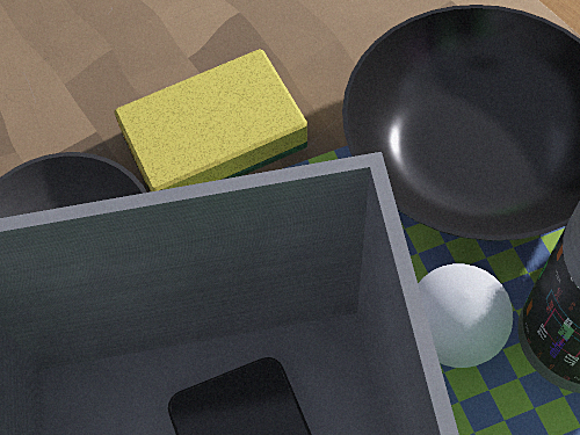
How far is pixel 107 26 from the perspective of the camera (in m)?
0.625

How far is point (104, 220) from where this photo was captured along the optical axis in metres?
0.361

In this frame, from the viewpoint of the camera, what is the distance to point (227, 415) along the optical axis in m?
0.475

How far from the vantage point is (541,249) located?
1.729 feet

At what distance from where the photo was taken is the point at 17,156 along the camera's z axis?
575 mm

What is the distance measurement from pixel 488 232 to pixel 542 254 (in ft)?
0.139

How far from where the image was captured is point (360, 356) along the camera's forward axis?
1.630ft

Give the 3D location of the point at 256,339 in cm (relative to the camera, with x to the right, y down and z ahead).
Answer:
(-1.9, 7.1, 50.4)

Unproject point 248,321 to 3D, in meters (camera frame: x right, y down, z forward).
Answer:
(-0.023, 0.059, 0.491)

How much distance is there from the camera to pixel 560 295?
0.420m

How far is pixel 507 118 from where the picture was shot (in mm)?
567

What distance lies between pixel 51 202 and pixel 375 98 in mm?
219

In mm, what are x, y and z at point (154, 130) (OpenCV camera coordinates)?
(-86, -55, 547)

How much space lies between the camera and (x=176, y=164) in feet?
1.753

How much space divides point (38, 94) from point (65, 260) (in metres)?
0.249

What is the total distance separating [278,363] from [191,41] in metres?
0.253
